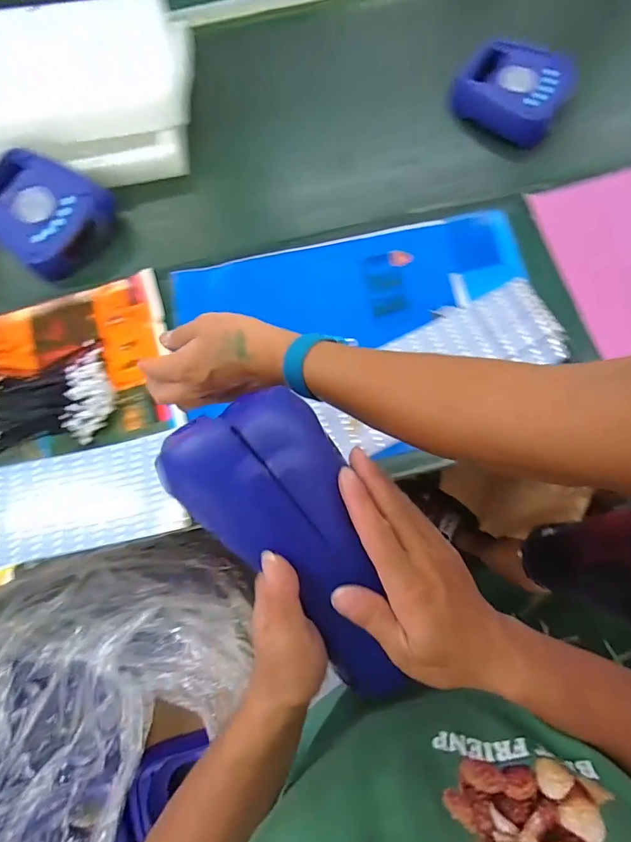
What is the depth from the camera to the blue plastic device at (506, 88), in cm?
70.7
